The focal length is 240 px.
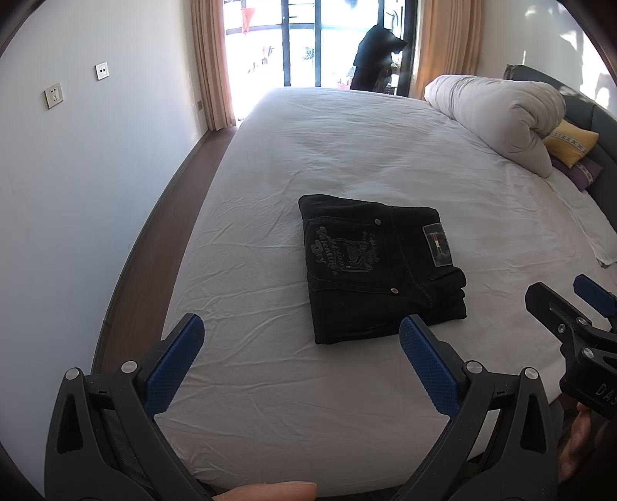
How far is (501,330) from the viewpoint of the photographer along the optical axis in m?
0.217

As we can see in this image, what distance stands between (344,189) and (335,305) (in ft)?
0.732

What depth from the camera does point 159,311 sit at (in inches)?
38.49

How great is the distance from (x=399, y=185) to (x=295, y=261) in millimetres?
253

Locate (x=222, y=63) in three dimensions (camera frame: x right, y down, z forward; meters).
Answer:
(-0.802, -1.793, 1.677)

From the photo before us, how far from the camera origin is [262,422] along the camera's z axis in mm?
169

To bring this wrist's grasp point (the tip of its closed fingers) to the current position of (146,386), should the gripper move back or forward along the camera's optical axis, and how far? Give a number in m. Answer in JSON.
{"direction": "back", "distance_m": 0.075}

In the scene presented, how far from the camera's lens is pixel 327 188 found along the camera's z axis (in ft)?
1.257

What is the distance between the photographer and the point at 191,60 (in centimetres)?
143.9

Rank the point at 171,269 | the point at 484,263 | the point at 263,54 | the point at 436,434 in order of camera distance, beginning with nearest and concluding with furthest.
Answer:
the point at 436,434 < the point at 484,263 < the point at 171,269 < the point at 263,54

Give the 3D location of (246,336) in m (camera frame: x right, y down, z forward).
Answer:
(-0.059, 0.088, 0.224)

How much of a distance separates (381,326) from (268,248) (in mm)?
164

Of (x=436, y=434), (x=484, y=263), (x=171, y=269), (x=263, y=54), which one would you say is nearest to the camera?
(x=436, y=434)

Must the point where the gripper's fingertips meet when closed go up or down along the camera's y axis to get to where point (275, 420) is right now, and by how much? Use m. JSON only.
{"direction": "down", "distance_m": 0.118}

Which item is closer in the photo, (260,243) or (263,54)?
(260,243)

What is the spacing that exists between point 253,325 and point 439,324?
20.5cm

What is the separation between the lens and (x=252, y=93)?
7.723 feet

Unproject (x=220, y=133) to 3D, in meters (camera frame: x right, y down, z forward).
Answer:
(-0.898, -1.224, 2.210)

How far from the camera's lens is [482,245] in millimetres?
314

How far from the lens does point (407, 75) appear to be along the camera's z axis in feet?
6.909

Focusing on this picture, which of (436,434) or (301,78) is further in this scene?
(301,78)

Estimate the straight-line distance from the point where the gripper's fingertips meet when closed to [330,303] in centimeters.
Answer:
10.2

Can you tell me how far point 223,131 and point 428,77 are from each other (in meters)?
2.462

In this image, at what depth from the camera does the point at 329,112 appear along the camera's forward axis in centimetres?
65.4

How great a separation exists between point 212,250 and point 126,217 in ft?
3.856

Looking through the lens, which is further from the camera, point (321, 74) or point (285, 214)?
point (321, 74)

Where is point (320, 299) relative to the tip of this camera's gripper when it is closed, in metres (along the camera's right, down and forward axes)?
(0.015, 0.015, 0.100)
